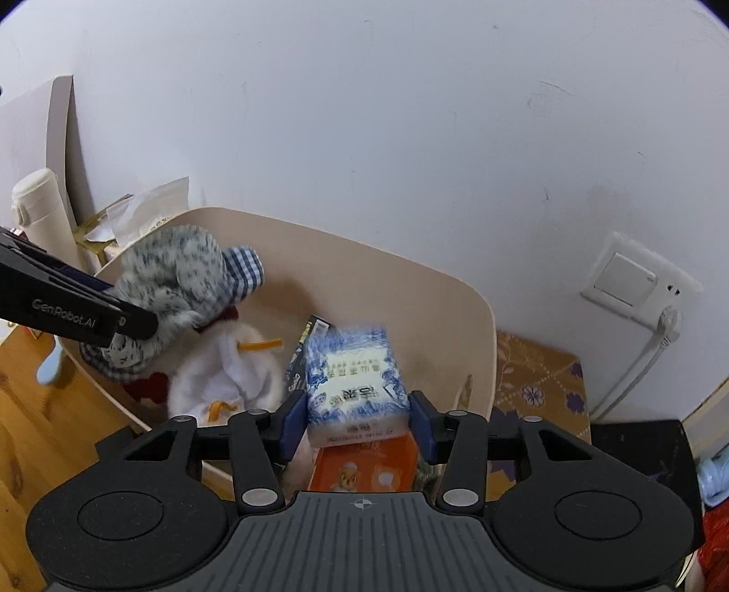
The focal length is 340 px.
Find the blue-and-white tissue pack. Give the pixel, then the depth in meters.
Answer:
(353, 383), 0.135 meters

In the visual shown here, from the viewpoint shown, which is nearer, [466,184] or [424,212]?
[466,184]

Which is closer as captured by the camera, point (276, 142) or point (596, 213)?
point (596, 213)

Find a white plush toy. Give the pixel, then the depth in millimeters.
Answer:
(228, 369), 208 millimeters

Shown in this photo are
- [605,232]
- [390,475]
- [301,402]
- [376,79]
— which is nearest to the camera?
[301,402]

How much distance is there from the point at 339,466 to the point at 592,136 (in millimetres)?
335

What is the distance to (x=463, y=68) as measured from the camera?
22.6cm

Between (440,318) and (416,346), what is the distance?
4.5 cm

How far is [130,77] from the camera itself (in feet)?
0.917

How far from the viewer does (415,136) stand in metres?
0.283

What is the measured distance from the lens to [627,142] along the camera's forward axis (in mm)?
214

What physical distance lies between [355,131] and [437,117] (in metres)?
0.081

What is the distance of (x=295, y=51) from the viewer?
24.7 centimetres

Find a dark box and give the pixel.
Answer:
(305, 355)

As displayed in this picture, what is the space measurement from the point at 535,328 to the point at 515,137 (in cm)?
23.3

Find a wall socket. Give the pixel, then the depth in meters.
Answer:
(634, 283), 0.295 meters

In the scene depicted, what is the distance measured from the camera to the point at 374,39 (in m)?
0.226

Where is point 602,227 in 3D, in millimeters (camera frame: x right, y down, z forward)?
(245, -96, 278)

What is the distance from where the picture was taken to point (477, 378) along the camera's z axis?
22.0cm

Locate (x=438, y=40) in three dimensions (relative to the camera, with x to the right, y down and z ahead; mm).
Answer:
(64, -242, 214)

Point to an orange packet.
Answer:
(365, 469)

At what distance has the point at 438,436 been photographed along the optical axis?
0.096 meters
